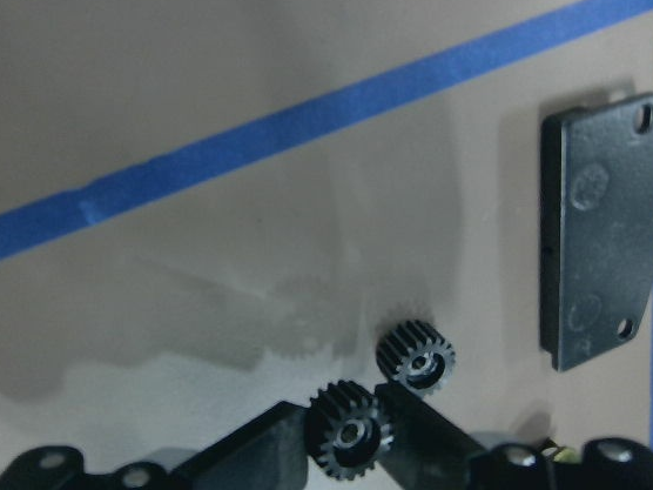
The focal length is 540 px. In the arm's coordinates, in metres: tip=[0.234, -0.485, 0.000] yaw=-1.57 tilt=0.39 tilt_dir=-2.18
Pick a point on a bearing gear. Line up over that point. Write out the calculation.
Bearing gear: pixel (350, 433)
Spot straight below the gripper: (329, 392)
Error right in the image ~ -0.008 m (as if seen from straight overhead; perspective puts the point's pixel right of the landing spot)
Error up in the image ~ 0.013 m (as if seen from straight overhead; perspective puts the point's pixel below the landing spot)
Image right, in the arm's axes = (cos(yaw), sin(yaw)) = (cos(-1.57), sin(-1.57)) = (0.001, -1.000)
Image up, in the arm's axes = (-sin(yaw), cos(yaw)) = (1.000, 0.001)
Move = error right * image right + error up * image up = -0.008 * (0.001, -1.000) + 0.013 * (1.000, 0.001) = (0.013, 0.008) m
Goal = tip + move = (0.234, -0.485) + (0.013, 0.008) = (0.247, -0.477) m
Distance to move = sqrt(0.013**2 + 0.008**2) = 0.015 m
Lined up before moving (within 0.02 m)? 0.015 < 0.02, so yes
